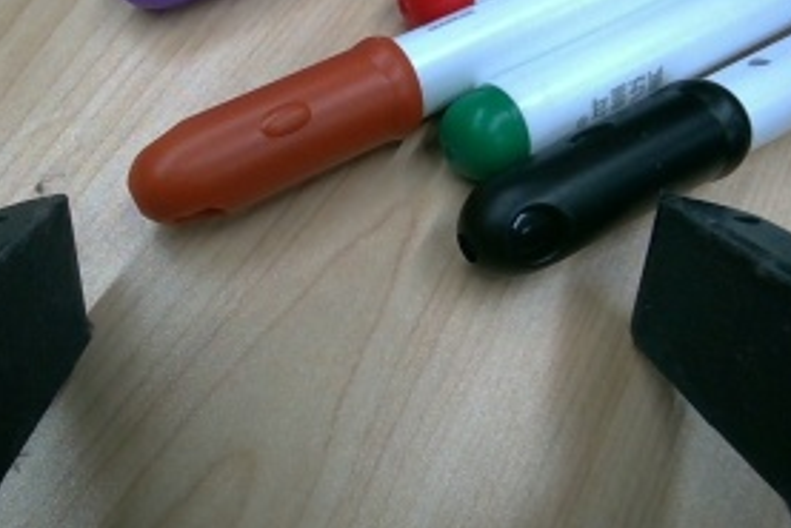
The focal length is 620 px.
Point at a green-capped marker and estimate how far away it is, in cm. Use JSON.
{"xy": [484, 132], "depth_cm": 9.6}
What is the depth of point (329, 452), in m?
0.09
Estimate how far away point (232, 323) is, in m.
0.10
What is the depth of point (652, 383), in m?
0.09
